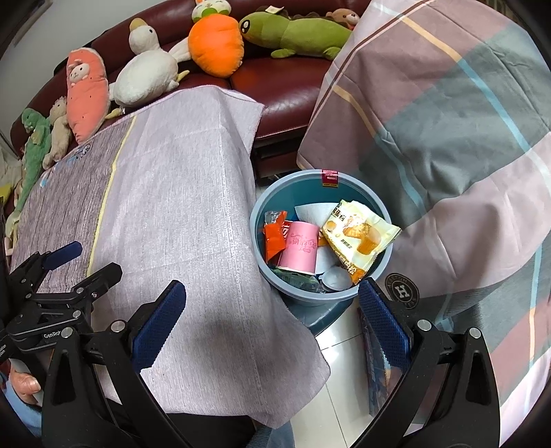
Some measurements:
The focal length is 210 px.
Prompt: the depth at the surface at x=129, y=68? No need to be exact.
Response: Approximately 48 cm.

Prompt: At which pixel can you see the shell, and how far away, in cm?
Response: Not visible.

